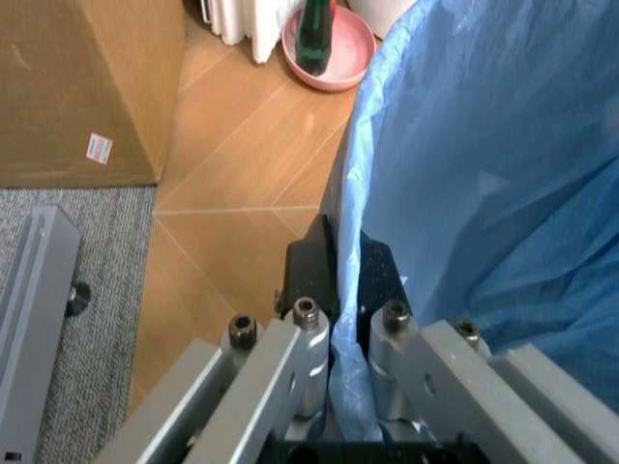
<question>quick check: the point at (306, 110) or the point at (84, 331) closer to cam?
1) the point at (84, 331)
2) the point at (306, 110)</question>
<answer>1</answer>
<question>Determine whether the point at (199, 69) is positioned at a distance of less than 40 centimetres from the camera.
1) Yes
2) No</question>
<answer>2</answer>
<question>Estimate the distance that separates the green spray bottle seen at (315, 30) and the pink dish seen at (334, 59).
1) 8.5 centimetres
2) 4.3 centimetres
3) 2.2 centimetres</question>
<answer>1</answer>
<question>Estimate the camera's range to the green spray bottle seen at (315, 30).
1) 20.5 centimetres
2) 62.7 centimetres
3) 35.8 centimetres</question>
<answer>2</answer>
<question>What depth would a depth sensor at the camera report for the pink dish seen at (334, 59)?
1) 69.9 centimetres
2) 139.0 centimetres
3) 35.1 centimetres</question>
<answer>1</answer>
